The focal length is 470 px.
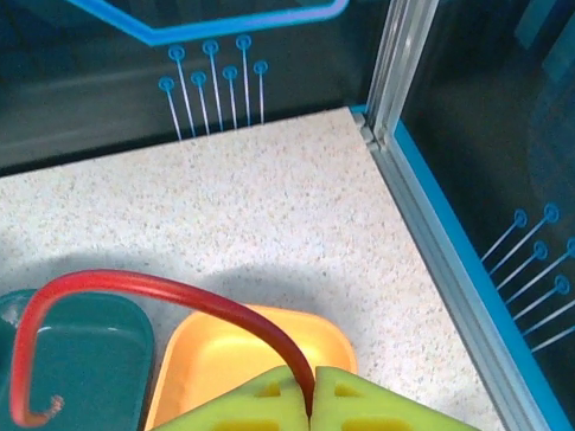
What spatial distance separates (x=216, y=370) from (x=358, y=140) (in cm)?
33.7

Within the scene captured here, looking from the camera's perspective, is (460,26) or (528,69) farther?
(460,26)

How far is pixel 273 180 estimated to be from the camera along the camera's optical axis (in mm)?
570

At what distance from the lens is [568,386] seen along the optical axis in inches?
16.83

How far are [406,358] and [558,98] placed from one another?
0.275 m

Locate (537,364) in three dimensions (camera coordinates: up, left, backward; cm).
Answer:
(-15.4, -25.8, -46.6)

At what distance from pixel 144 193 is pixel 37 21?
20.5 centimetres

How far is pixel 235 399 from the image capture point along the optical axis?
3.00 inches

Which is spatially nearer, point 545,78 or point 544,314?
point 545,78

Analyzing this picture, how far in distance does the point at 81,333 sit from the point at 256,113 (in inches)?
13.07

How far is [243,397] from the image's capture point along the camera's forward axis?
0.077m

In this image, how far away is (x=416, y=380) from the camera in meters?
0.450

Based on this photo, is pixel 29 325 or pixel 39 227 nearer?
pixel 29 325

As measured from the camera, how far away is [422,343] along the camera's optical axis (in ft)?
1.538

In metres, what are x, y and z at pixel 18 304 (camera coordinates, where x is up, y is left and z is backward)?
(-0.081, 0.243, -0.424)

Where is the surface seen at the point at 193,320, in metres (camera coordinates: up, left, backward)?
(-0.092, 0.082, -0.410)

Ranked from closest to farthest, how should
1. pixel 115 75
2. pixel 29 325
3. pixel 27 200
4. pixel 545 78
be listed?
1. pixel 29 325
2. pixel 545 78
3. pixel 115 75
4. pixel 27 200

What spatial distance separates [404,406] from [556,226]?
39.4 centimetres

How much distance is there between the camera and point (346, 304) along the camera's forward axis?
489 mm

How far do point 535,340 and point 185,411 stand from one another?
353 millimetres

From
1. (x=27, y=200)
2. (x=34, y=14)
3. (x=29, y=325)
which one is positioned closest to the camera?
(x=29, y=325)

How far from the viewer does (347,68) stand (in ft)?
1.930

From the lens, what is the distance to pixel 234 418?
0.071 meters
